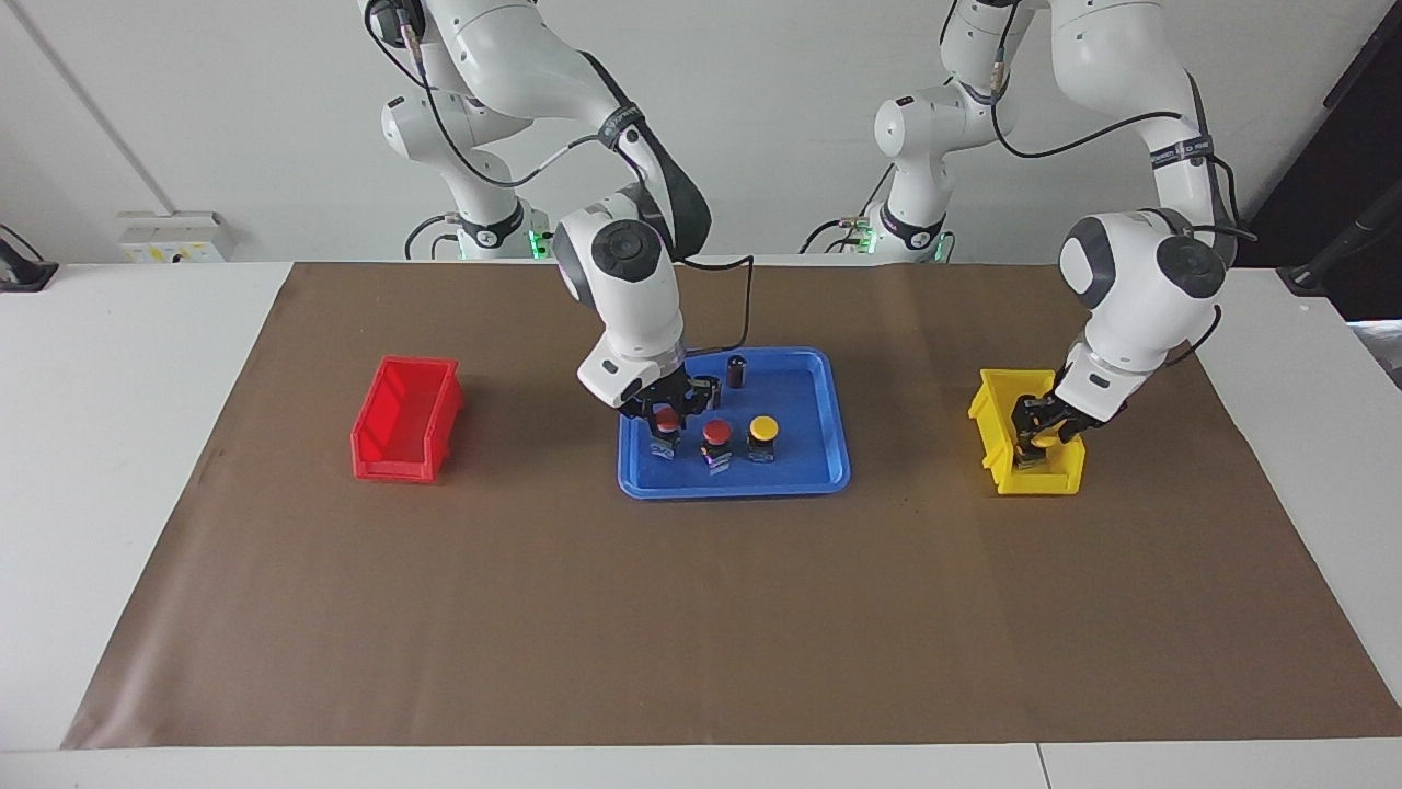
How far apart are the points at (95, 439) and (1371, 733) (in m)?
1.75
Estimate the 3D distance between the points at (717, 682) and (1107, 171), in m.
1.80
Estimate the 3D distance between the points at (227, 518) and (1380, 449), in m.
1.73
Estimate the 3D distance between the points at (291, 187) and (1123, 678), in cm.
210.1
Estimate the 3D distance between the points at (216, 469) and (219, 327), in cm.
29.6
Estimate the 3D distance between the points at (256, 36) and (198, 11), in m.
0.11
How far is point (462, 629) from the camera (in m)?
0.85
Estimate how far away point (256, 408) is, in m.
1.04
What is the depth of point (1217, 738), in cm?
80.3
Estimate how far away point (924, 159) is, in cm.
114.6
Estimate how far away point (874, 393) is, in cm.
108.2
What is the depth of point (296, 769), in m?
0.76
